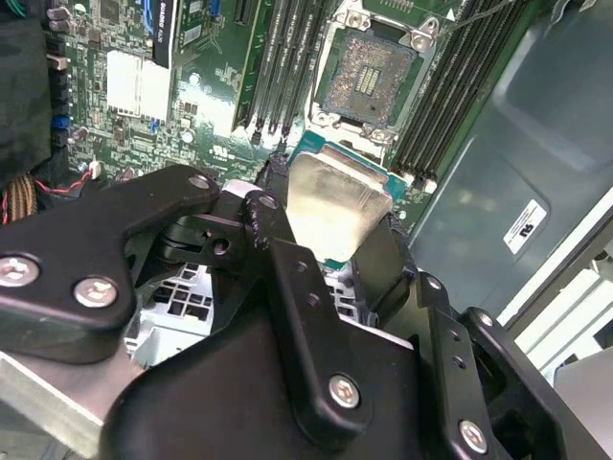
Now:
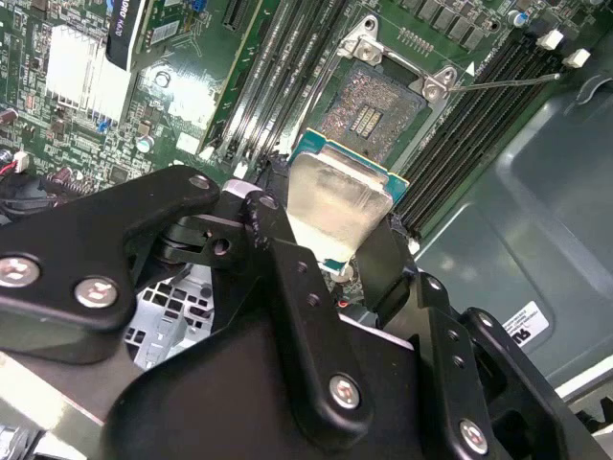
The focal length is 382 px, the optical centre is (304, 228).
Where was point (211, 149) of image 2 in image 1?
[241, 128]
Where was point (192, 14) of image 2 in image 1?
[210, 19]
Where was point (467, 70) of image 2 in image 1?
[448, 17]
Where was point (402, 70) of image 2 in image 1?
[390, 29]
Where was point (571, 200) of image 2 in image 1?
[555, 107]
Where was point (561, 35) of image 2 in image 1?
out of view
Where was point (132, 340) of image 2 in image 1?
[202, 304]
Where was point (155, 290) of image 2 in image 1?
hidden
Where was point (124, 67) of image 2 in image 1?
[166, 66]
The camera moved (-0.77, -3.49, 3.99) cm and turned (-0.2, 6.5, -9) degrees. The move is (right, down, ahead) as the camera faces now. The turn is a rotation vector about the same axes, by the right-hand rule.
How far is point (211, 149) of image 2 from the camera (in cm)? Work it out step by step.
Same point in image 1: (241, 128)
Lens distortion: small
Corrected for the turn = (241, 128) rotated by (0.2, -6.5, 9) degrees = (213, 112)
Parallax in y = 112 - 149 = -37 px
Pixels from centre = 112 - 228 = -116 px
Depth = (focal length · move down - pixels from centre · move ahead) / parallax = (382 · (-3.49) - (-116) · 3.99) / (-37) = (-1333.18 - (-462.84)) / (-37) = -870.34 / (-37) = 23.5 cm
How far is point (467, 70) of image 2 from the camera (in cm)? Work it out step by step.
Same point in image 1: (448, 17)
Lens distortion: small
Corrected for the turn = (448, 17) rotated by (0.2, -6.5, 9) degrees = (430, 45)
Parallax in x = 430 - 467 = -37 px
Pixels from centre = 430 - 304 = 126 px
Depth = (focal length · move right - pixels from centre · move ahead) / parallax = (382 · (-0.77) - 126 · 3.99) / (-37) = (-294.14 - 502.74) / (-37) = -796.88 / (-37) = 21.5 cm
